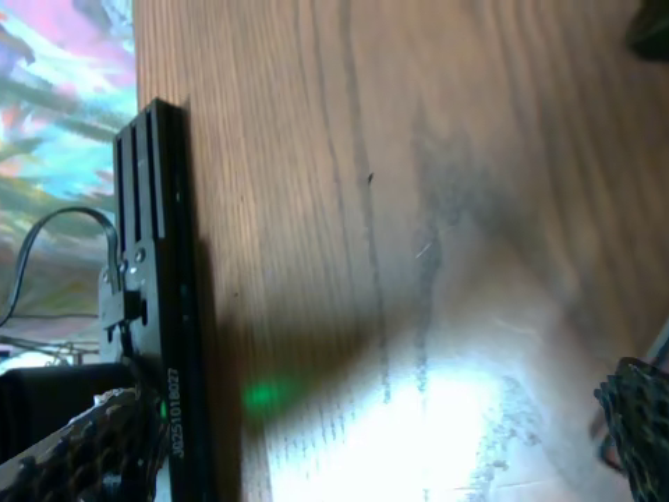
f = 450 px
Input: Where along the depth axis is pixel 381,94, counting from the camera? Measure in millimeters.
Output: 212 millimeters
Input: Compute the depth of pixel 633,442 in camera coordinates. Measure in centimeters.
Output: 7.4 centimeters
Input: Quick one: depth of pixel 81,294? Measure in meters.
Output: 1.624 meters
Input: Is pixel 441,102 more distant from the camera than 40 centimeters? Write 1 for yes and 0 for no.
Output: 0
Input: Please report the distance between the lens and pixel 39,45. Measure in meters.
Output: 0.706 meters
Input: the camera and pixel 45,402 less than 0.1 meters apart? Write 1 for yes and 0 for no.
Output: 0
